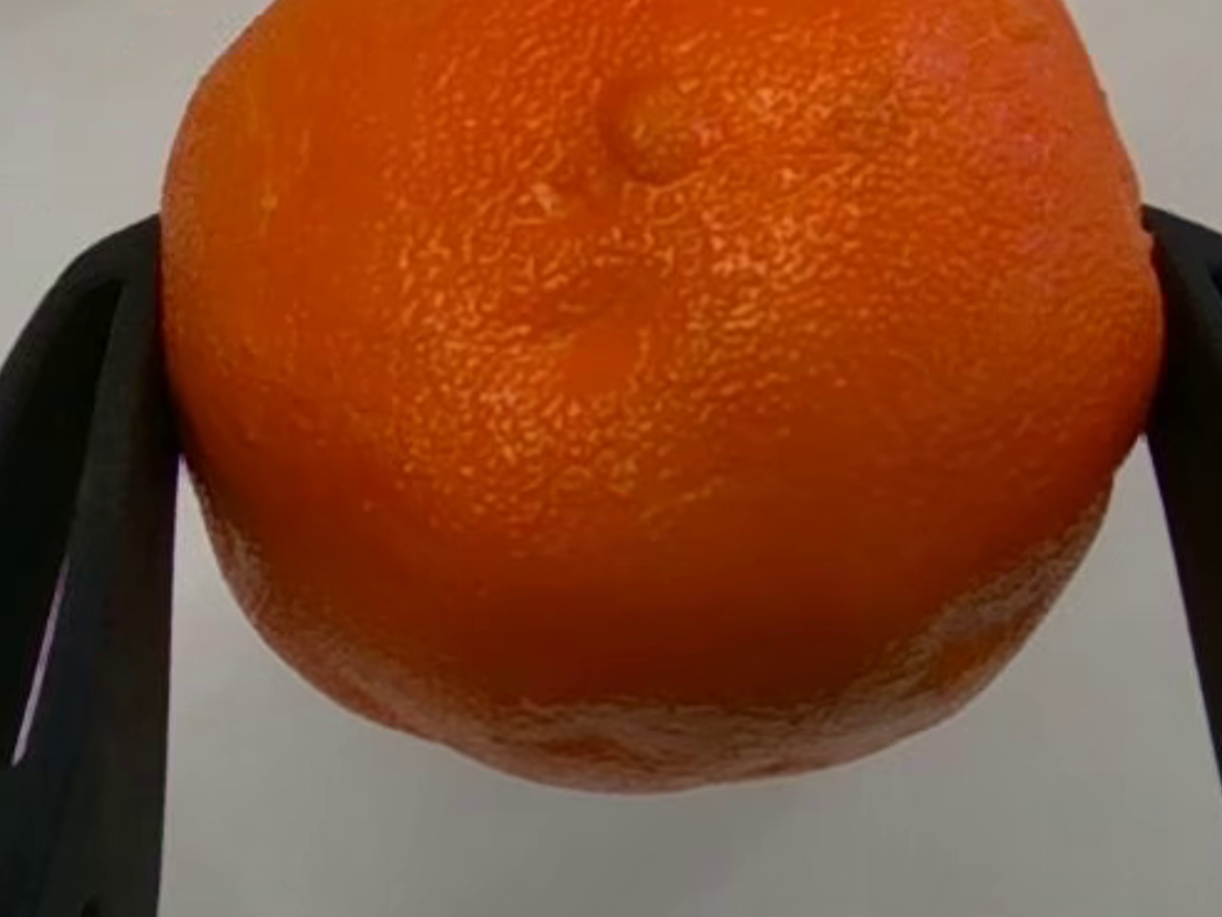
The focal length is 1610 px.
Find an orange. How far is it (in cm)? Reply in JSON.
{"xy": [669, 296], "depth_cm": 8.8}
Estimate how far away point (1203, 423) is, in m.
0.11
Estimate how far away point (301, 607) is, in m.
0.10
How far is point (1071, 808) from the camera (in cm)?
23.4
